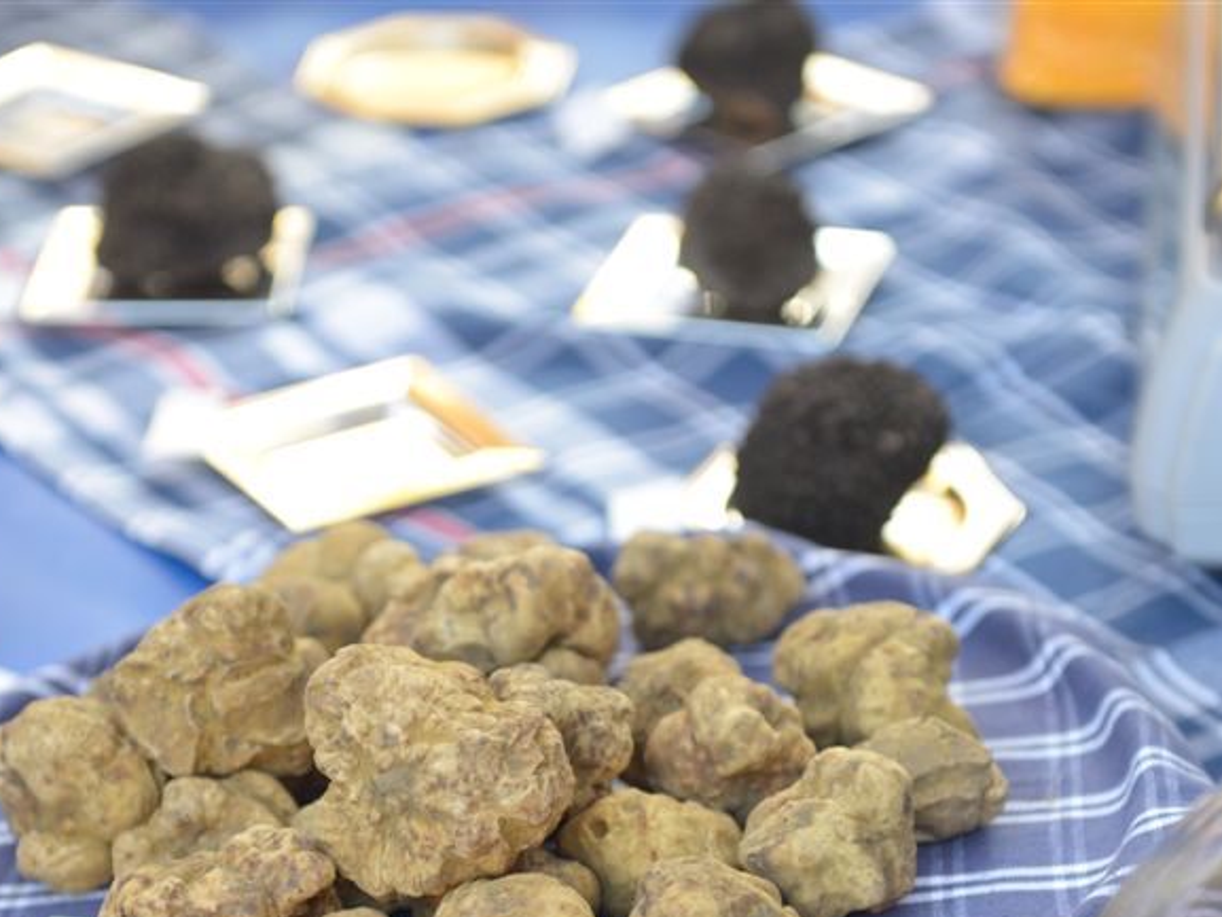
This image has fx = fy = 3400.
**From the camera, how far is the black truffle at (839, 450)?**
0.927 meters

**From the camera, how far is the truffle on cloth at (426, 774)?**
0.741 meters

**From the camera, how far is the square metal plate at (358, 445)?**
1.028 meters

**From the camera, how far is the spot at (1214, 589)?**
0.943 meters

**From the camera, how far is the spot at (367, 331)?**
1.106 meters

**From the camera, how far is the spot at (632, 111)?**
1.242 meters

